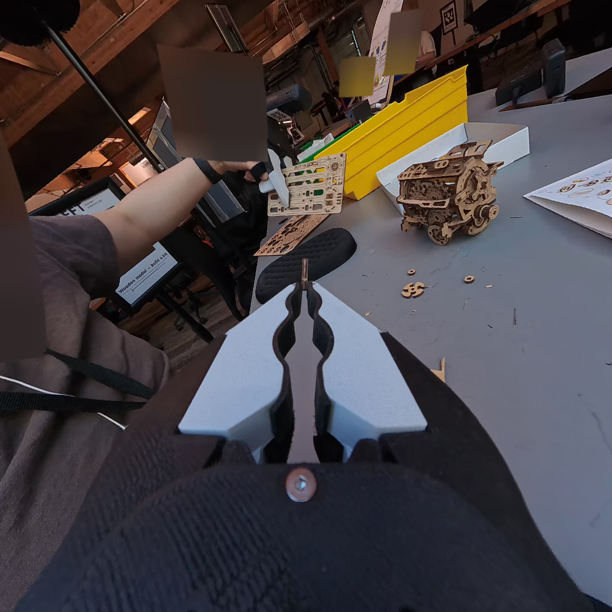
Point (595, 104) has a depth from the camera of 34 centimeters.
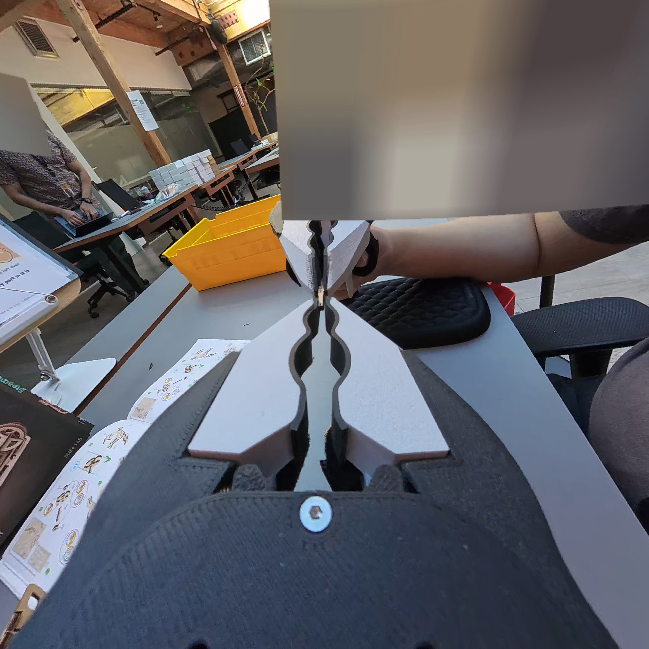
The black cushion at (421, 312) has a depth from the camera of 32 centimeters.
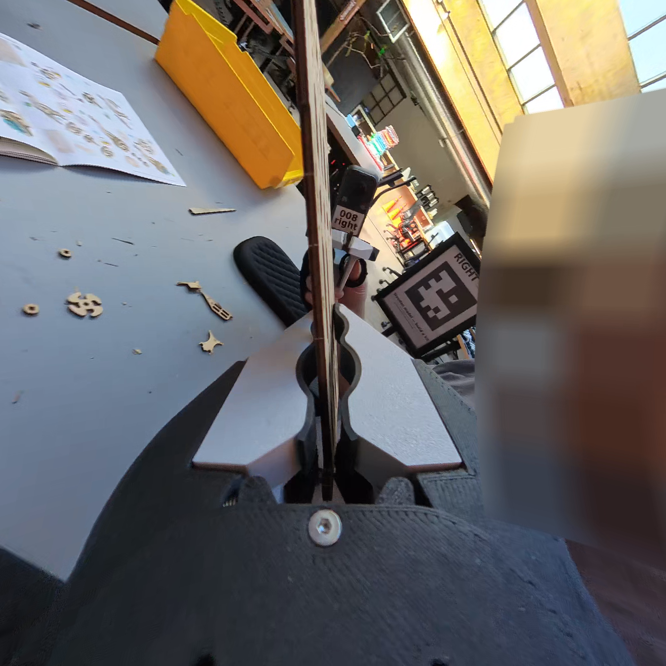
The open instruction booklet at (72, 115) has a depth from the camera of 29 centimeters.
